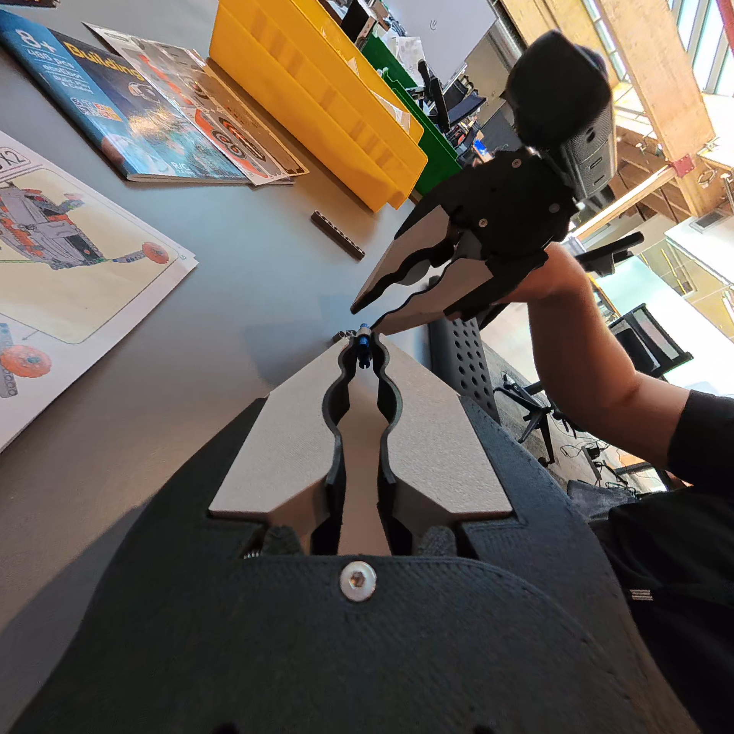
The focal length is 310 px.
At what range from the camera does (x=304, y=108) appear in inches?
15.12

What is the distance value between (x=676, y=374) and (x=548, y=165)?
5.821 meters

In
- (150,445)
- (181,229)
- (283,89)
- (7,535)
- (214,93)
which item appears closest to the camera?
(7,535)

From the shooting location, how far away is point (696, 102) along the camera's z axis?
469.7 centimetres

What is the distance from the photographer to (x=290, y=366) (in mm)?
210

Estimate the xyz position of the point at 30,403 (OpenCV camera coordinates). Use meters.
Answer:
(-0.119, 0.013, 0.109)

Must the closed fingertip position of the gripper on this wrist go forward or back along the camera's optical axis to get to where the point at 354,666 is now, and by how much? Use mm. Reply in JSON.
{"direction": "back", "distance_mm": 111}

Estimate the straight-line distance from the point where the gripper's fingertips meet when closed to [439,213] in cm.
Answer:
13.1

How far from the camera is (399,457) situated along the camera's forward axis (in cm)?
7.6

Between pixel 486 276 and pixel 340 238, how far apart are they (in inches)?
7.50

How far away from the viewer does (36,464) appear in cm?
10.9

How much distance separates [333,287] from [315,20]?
46.9 centimetres

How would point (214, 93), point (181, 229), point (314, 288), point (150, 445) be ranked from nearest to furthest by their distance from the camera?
1. point (150, 445)
2. point (181, 229)
3. point (314, 288)
4. point (214, 93)

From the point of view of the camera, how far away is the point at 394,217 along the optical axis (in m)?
0.528

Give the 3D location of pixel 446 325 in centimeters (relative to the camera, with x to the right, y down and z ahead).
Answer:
(9.7, -5.1, 37.7)

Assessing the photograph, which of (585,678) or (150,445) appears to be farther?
(150,445)

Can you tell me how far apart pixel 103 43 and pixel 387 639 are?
1.381 ft

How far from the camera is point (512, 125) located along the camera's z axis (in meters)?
4.798

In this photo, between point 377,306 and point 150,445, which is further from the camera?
point 377,306

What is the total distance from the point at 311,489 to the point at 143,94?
1.128 ft

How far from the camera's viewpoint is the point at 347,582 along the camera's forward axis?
2.04 inches

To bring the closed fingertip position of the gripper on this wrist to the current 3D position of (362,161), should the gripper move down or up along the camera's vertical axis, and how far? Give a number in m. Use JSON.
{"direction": "up", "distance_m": 0.265}

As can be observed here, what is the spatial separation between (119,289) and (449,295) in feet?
0.643

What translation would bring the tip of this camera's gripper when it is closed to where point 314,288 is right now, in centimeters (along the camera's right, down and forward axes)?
(-4.6, -5.5, 12.0)

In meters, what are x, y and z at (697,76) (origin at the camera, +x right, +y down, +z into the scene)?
(5.081, -4.470, 4.734)

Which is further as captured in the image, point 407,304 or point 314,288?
point 314,288

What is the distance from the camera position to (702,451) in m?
0.307
